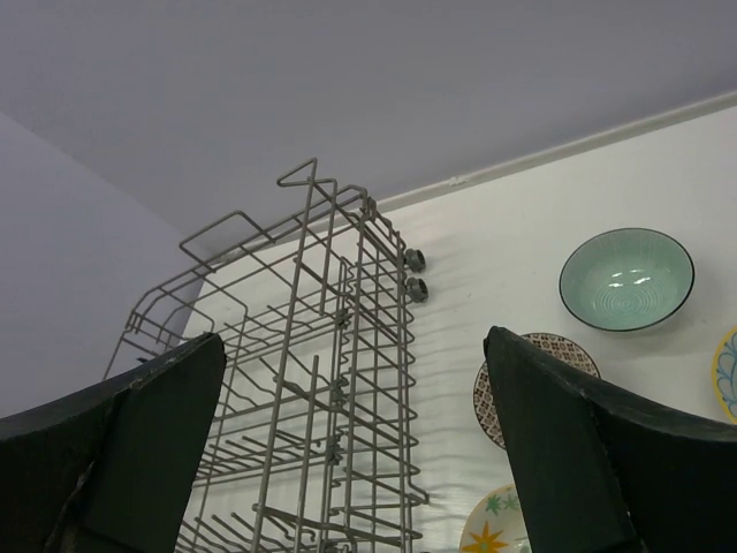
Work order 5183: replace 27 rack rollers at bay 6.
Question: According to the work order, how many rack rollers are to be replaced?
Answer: The work order calls for 27 rack rollers to be replaced.

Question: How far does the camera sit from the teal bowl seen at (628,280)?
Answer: 443 mm

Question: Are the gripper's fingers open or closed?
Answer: The gripper's fingers are open.

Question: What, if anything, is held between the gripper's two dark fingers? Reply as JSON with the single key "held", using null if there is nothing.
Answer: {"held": null}

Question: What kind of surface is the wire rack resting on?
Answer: The wire rack is resting on a white, flat surface.

